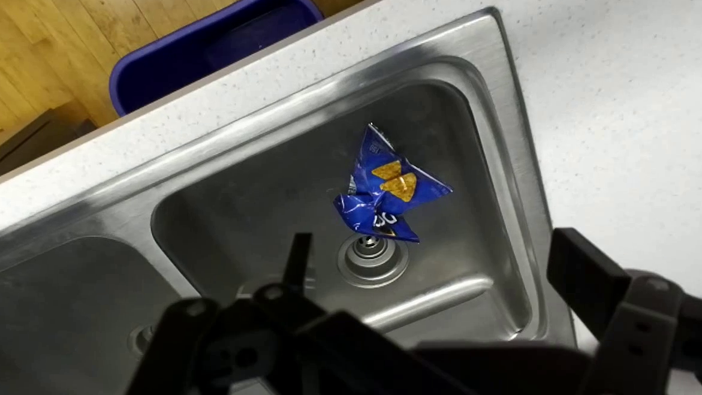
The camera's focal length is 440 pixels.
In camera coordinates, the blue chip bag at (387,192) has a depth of 548 mm.
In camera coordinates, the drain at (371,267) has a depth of 709 mm.
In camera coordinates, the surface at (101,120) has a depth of 1205 mm.
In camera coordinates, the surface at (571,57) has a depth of 413 mm.
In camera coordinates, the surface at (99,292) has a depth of 648 mm.
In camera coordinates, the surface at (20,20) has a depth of 1061 mm.
